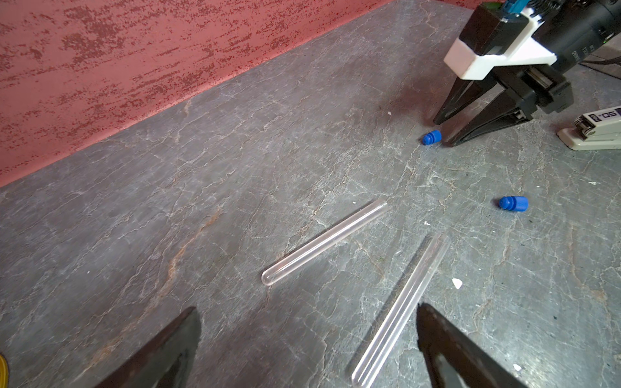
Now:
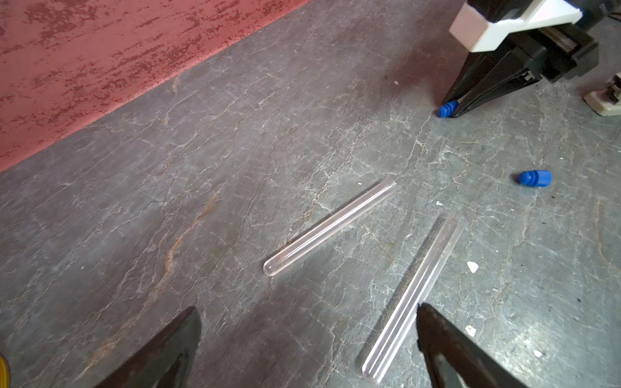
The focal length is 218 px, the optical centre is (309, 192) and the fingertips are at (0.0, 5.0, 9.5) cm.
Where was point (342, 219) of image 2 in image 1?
[336, 234]
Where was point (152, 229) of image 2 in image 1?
[158, 237]
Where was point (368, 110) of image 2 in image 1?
[363, 136]
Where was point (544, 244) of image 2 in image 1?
[523, 265]
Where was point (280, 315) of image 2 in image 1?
[275, 323]
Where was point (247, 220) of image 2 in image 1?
[248, 233]
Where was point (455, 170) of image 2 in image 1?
[442, 193]
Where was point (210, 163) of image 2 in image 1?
[216, 178]
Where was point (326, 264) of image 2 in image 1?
[320, 277]
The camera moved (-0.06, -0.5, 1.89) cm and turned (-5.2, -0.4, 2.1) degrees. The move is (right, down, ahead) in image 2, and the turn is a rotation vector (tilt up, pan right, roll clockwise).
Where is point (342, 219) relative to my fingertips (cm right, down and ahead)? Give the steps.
Same point in image 1: (336, 234)
Lens distortion: small
Without the rotation = (336, 234) rotated by (5.2, 0.4, -2.1) degrees = (338, 213)
Disparity in y = 213 − 219 = -6 px, too small to triangulate
Depth ≈ 21.9 cm
Right of the camera ≈ 3.3 cm
Down from the camera ≈ 2.5 cm
Offset = (right, down, depth) − fingertips = (3.3, 2.5, 21.9) − (0.0, 5.0, 9.5) = (3.3, -2.5, 12.4) cm
Between the fingers? no
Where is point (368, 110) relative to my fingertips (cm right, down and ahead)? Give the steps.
Same point in image 1: (363, 136)
Lens distortion: small
Without the rotation = (363, 136) rotated by (5.2, 0.4, -2.1) degrees = (364, 112)
Disparity in x = 364 − 368 = -4 px, too small to triangulate
Depth ≈ 29.6 cm
Right of the camera ≈ 8.1 cm
Down from the camera ≈ -10.5 cm
Offset = (right, down, depth) − fingertips = (8.1, -10.5, 29.6) − (0.0, 5.0, 9.5) = (8.1, -15.5, 20.1) cm
Between the fingers? no
